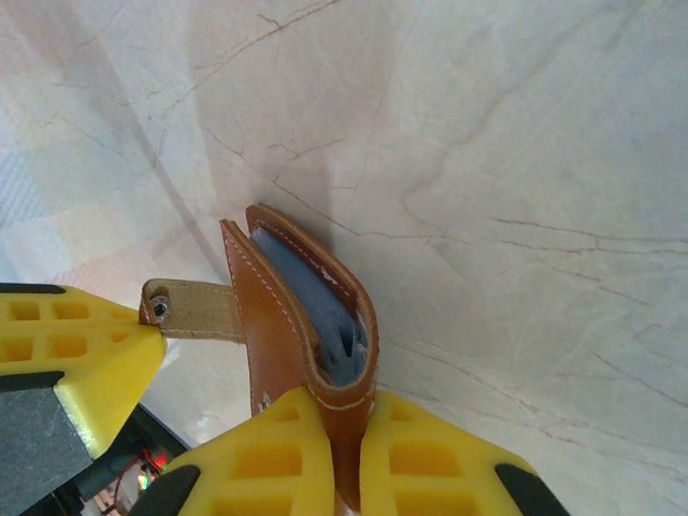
Which is closer to the camera if you compare the card holder @ (x=282, y=323) and the surface at (x=671, y=311)?
[A] the card holder @ (x=282, y=323) [B] the surface at (x=671, y=311)
Answer:
B
I'm trying to figure out if the surface at (x=101, y=97) or the surface at (x=524, y=275) is closer to the camera. Which?
[A] the surface at (x=524, y=275) [B] the surface at (x=101, y=97)
Answer:
A
how far away is the surface at (x=203, y=71) from the camera in this shot
[A] 6.0 centimetres [B] 16.8 centimetres [C] 11.9 centimetres [D] 8.4 centimetres
Answer:
C
Report the depth value at the surface at (x=463, y=388).
[A] 5.2 centimetres [B] 43.6 centimetres [C] 21.5 centimetres [D] 10.6 centimetres
Answer:
D
how far is it the card holder @ (x=282, y=323) to the surface at (x=203, y=71)
[A] 7.5 centimetres [B] 4.5 centimetres
Answer:
A
